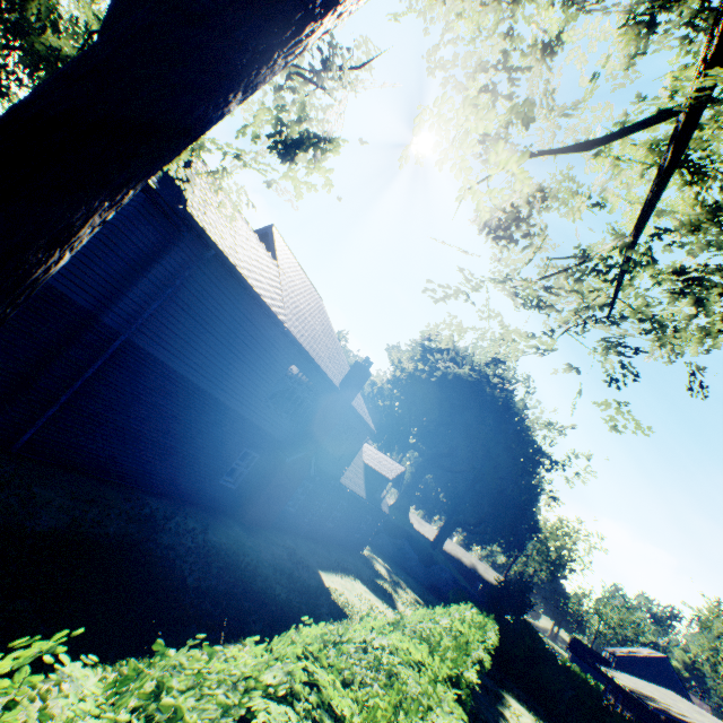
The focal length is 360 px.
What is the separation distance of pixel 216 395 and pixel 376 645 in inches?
347

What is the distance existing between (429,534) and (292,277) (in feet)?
231

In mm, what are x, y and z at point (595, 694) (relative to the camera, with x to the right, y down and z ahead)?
(14012, 19887, 21609)

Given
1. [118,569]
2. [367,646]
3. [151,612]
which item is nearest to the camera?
[367,646]

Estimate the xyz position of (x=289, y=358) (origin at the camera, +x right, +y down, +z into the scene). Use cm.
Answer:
(-284, -11, 1434)

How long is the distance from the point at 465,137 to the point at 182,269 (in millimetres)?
8135

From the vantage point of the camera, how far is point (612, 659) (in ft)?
193

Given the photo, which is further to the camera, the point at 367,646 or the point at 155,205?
the point at 155,205

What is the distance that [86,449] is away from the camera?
974 cm

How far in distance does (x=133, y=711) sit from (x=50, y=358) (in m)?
9.07

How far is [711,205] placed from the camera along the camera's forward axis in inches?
196

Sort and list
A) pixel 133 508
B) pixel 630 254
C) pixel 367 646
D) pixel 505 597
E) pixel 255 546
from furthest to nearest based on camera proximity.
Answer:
1. pixel 505 597
2. pixel 255 546
3. pixel 133 508
4. pixel 367 646
5. pixel 630 254

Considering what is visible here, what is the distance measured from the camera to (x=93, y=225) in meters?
1.58

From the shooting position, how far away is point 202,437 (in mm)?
12531

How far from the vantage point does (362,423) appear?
20.4 m

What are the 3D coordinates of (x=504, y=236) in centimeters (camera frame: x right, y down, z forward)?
(208, -182, 526)

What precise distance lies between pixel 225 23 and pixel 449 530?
74107 mm

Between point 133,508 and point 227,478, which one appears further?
point 227,478

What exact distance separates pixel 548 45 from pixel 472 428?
46.4 meters

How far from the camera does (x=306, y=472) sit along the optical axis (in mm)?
17109

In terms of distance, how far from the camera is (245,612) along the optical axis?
9.05 metres

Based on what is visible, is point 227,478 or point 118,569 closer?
point 118,569

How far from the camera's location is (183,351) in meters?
10.8
